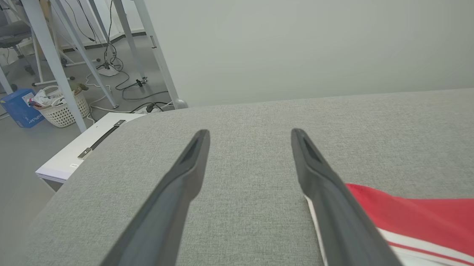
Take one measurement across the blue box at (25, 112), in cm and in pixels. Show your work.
Actual size ≈ 22.4 cm
Opposite edges: (14, 92), (33, 126)
Size in pixels = sqrt((33 - 14)^2 + (126 - 92)^2) = 39 px
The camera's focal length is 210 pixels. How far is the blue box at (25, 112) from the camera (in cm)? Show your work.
Distance = focal length * actual size / size in pixels = 210 * 22.4 / 39 = 120.6 cm
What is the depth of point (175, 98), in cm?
71.9
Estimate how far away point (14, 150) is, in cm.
109.0
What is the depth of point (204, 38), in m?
0.571
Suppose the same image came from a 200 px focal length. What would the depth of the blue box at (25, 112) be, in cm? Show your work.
Distance = focal length * actual size / size in pixels = 200 * 22.4 / 39 = 114.9 cm
